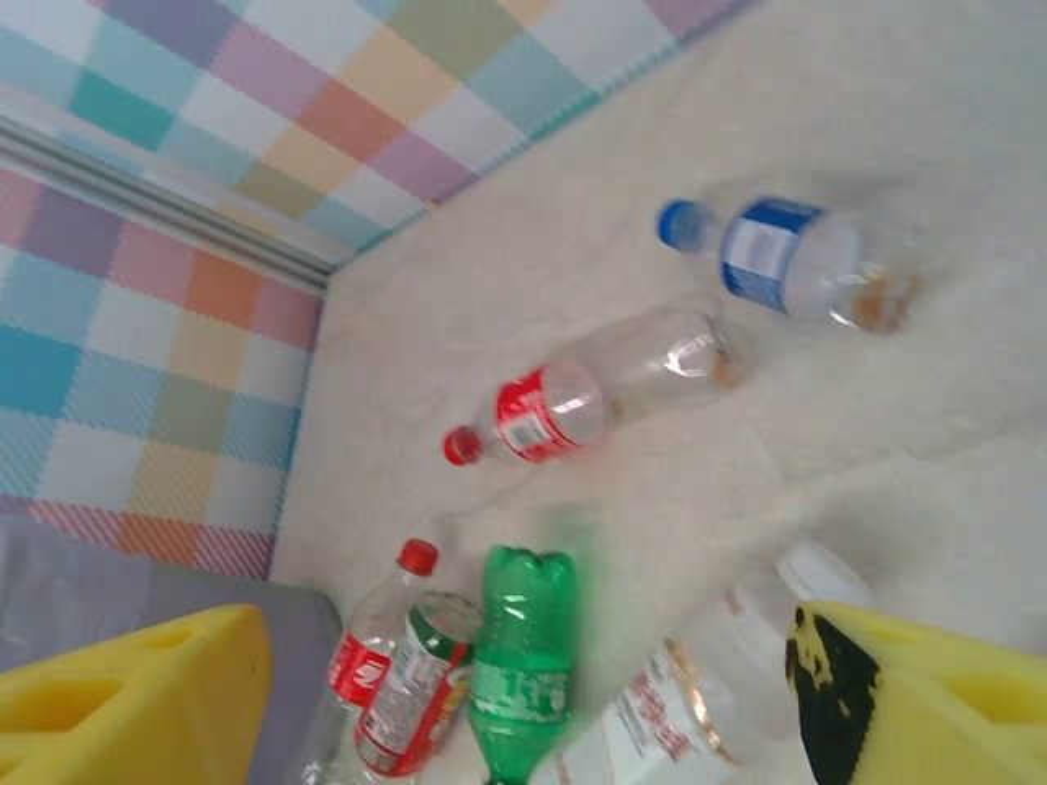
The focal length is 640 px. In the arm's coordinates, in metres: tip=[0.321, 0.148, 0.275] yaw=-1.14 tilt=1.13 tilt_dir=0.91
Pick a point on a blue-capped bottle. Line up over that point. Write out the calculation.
Blue-capped bottle: pixel (805, 260)
Spot straight below the gripper: (984, 686)
Gap right in the picture ≈ -0.008 m
Gap up in the picture ≈ 0.186 m
Picture right, in the arm's axes = (cos(yaw), sin(yaw)) = (cos(-1.14), sin(-1.14)) = (0.418, -0.909)
Picture up, in the arm's axes = (-sin(yaw), cos(yaw)) = (0.909, 0.418)
Move = gap right × picture right + gap up × picture up = -0.008 × (0.418, -0.909) + 0.186 × (0.909, 0.418) = (0.166, 0.085) m
Goal = tip + move = (0.321, 0.148) + (0.166, 0.085) = (0.487, 0.233) m
Distance to move = √(0.166² + 0.085²) = 0.186 m
Lined up before moving (within 0.02 m)? 0.186 ≥ 0.02, so no
